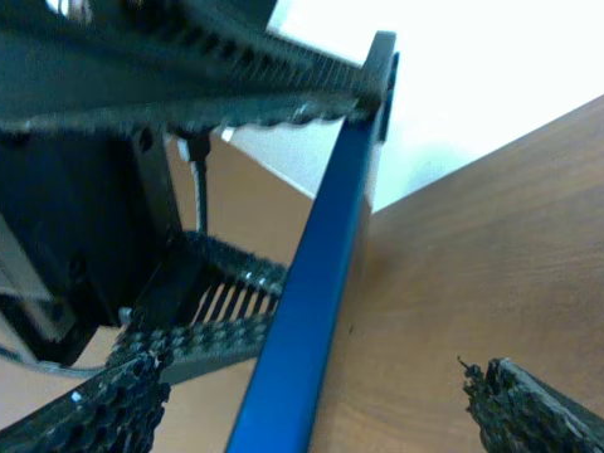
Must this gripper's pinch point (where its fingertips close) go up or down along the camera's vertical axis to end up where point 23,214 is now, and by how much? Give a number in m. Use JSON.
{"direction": "up", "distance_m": 0.037}

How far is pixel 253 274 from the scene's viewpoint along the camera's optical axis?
0.158 m

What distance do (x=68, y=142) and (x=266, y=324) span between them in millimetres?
79

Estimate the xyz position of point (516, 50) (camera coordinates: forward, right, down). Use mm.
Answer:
(472, 257, -210)

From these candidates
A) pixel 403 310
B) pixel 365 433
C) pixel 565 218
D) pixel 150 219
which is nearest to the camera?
pixel 150 219

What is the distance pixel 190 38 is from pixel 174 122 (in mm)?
39

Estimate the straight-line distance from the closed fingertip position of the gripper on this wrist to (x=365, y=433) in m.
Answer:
0.447

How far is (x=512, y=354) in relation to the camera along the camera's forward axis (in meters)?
0.361

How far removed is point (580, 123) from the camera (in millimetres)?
472

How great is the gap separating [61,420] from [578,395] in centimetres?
34.0

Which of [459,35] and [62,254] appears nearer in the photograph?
[62,254]

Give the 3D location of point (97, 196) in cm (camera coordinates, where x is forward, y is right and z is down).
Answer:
(11.8, -5.7, -0.8)

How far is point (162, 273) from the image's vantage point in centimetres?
15.5

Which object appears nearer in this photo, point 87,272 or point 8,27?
point 8,27

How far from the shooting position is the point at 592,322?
0.310 m

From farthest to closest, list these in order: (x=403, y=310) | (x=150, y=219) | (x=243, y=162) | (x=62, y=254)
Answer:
(x=243, y=162) > (x=403, y=310) > (x=150, y=219) > (x=62, y=254)

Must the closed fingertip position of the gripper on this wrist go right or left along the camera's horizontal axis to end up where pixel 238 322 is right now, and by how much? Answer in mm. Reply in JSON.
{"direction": "left", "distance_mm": 26}

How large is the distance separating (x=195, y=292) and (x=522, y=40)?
0.490 m

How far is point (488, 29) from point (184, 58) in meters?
0.503

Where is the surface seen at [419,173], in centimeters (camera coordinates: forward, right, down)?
(74.4, 21.8, -9.9)

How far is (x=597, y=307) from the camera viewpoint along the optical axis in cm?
31.5

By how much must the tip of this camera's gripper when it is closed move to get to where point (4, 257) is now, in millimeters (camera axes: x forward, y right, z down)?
(5, -75, -27)

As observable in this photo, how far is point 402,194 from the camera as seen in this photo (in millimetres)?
822

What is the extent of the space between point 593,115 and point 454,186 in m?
0.236

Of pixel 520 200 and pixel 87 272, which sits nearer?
pixel 87 272

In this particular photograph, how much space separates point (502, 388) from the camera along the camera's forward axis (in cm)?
8.3

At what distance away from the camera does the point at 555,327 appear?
13.31 inches
